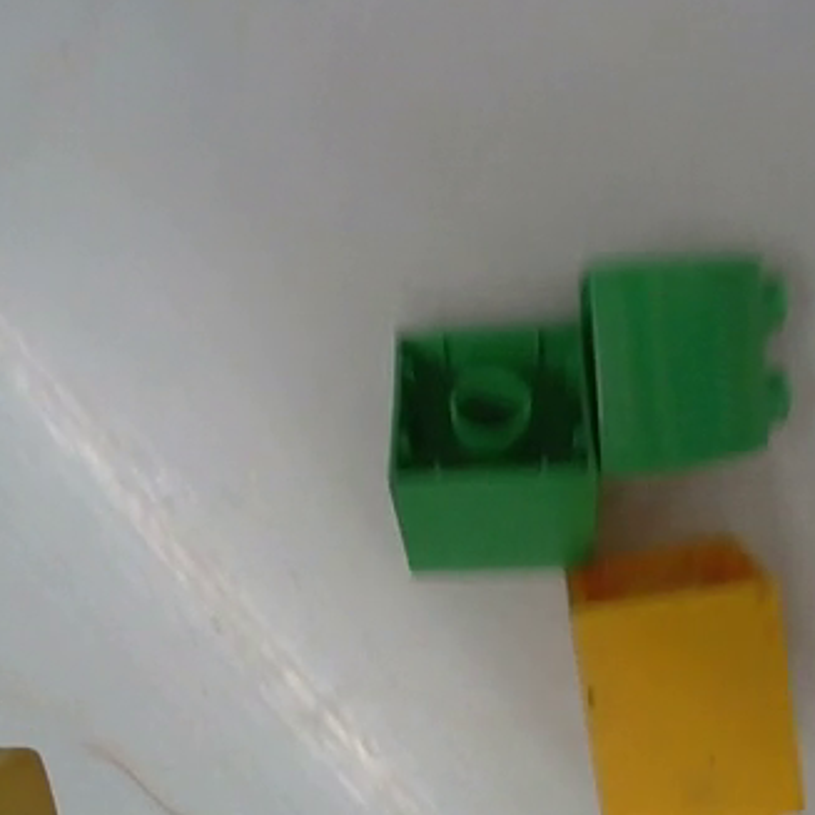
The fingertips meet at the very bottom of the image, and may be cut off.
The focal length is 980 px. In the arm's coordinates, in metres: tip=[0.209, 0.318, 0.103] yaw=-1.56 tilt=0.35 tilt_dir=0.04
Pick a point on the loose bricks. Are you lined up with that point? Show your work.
Loose bricks: at (494, 512)
Spot straight below the gripper: (501, 580)
Offset right in the image ~ -0.001 m
Offset up in the image ~ 0.018 m
Image right, in the arm's axes = (cos(yaw), sin(yaw)) = (cos(-1.56), sin(-1.56)) = (0.011, -1.000)
Image up, in the arm's axes = (-sin(yaw), cos(yaw)) = (1.000, 0.011)
Move = offset right * image right + offset up * image up = -0.001 * (0.011, -1.000) + 0.018 * (1.000, 0.011) = (0.018, 0.001) m
Target = tip + move = (0.209, 0.318) + (0.018, 0.001) = (0.227, 0.319) m
Distance to move = sqrt(0.018**2 + 0.001**2) = 0.018 m
Lined up (within 0.02 m)? 0.018 < 0.02, so yes
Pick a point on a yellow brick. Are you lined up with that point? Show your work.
Yellow brick: at (689, 689)
Spot straight below the gripper: (501, 580)
Offset right in the image ~ 0.029 m
Offset up in the image ~ -0.008 m
Image right, in the arm's axes = (cos(yaw), sin(yaw)) = (cos(-1.56), sin(-1.56)) = (0.011, -1.000)
Image up, in the arm's axes = (-sin(yaw), cos(yaw)) = (1.000, 0.011)
Move = offset right * image right + offset up * image up = 0.029 * (0.011, -1.000) + (-0.008) * (1.000, 0.011) = (-0.008, -0.029) m
Target = tip + move = (0.209, 0.318) + (-0.008, -0.029) = (0.201, 0.289) m
Distance to move = sqrt((-0.008)**2 + (-0.029)**2) = 0.030 m
Lined up (within 0.02 m)? 0.030 >= 0.02, so no
